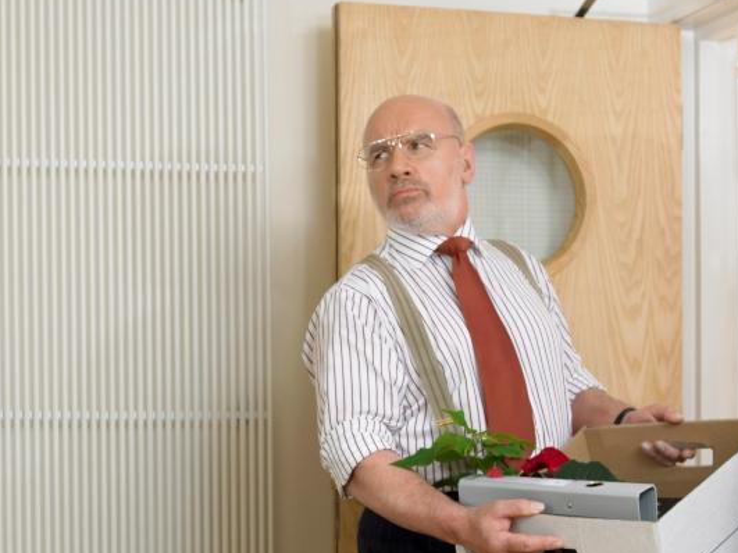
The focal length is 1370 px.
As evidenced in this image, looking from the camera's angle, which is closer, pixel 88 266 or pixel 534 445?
pixel 534 445

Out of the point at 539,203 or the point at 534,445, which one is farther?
the point at 539,203

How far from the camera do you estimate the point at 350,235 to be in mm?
3134

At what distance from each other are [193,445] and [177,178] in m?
0.61

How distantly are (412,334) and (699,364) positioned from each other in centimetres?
156

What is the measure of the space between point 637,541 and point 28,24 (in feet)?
6.46

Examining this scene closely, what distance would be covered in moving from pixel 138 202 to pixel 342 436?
1.24 meters

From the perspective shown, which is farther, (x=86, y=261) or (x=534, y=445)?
(x=86, y=261)

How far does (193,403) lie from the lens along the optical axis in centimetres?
311

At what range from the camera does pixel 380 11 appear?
10.4 feet

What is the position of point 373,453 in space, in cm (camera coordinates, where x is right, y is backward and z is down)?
(0, -200, 26)

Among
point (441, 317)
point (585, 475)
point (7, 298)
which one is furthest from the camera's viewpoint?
point (7, 298)

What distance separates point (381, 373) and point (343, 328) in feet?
0.29

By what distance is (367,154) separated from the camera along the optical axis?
7.79ft

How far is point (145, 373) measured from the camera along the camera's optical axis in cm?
308

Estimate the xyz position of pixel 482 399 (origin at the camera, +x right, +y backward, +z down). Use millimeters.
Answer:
(174, -2162, 191)

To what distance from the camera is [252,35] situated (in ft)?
10.4

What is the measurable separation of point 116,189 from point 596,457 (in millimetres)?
1385

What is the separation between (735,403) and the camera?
11.6 ft

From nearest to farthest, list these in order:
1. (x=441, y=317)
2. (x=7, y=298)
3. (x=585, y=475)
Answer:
(x=585, y=475)
(x=441, y=317)
(x=7, y=298)

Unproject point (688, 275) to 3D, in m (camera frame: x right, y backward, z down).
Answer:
(0.78, -3.52, 0.00)

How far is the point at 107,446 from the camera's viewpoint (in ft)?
10.0

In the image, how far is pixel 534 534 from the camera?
5.61ft
